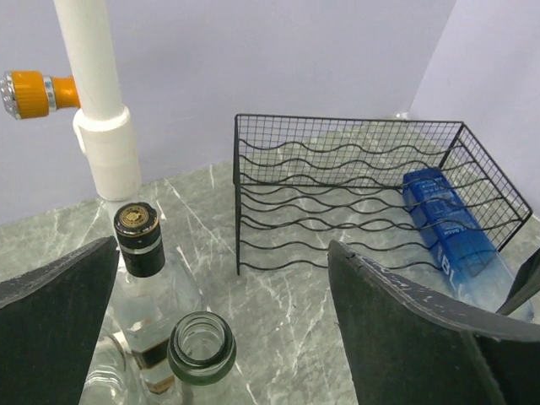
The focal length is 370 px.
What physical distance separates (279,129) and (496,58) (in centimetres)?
42.7

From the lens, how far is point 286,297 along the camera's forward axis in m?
0.519

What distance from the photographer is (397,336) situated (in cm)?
8.8

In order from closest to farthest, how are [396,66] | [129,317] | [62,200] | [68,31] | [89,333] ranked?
[89,333], [68,31], [129,317], [62,200], [396,66]

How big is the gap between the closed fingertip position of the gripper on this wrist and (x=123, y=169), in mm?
136

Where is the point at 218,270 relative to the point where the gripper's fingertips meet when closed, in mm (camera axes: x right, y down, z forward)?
(-58, 82, 389)

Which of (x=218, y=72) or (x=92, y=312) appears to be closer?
(x=92, y=312)

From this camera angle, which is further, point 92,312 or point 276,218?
point 276,218

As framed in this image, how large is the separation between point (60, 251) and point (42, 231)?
0.056 metres

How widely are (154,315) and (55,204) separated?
0.411m

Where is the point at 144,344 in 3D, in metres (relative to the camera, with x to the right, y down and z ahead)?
(-0.102, 0.116, 0.286)

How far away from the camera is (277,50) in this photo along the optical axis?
0.620 metres

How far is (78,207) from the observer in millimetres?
588

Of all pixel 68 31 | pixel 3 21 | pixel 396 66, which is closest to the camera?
pixel 68 31

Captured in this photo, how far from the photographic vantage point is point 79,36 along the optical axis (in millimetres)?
186

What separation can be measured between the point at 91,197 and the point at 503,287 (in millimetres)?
625

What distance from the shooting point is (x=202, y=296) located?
50.4 centimetres

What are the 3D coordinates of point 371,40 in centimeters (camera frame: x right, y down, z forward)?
(19.3, -30.9, 71.5)

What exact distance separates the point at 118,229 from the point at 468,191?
2.261 feet

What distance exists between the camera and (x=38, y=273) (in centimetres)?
9.6

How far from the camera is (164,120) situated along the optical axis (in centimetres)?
59.2

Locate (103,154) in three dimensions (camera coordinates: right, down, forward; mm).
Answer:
(-111, -32, 234)

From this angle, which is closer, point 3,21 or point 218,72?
point 3,21

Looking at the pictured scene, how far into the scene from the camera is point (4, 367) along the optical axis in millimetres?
72

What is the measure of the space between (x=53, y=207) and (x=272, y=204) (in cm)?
37.3

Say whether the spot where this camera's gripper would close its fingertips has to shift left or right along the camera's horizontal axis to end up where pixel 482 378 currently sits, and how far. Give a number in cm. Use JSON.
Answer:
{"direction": "right", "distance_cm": 5.3}

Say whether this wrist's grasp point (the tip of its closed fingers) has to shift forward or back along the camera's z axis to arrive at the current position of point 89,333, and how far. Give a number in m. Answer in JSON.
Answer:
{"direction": "back", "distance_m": 0.032}
